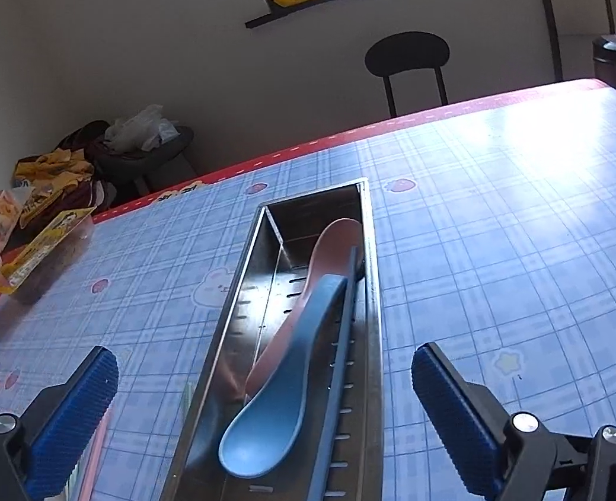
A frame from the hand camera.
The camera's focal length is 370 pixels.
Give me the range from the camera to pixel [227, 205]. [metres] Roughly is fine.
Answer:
It's roughly 0.43 metres from the lens.
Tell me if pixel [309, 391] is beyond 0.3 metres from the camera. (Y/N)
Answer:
N
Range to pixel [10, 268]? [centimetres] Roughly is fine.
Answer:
42 centimetres or so.
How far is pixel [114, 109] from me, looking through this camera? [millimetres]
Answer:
It's roughly 1148 millimetres from the lens.
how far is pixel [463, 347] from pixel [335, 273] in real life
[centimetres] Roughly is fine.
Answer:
The distance is about 10 centimetres.
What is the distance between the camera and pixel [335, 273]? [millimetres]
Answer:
Around 257 millimetres.
